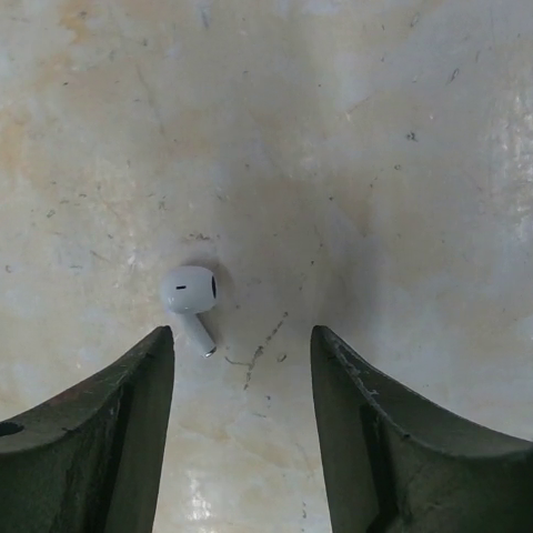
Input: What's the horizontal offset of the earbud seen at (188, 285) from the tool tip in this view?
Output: 18 millimetres left
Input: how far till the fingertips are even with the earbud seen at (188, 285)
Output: 18 millimetres
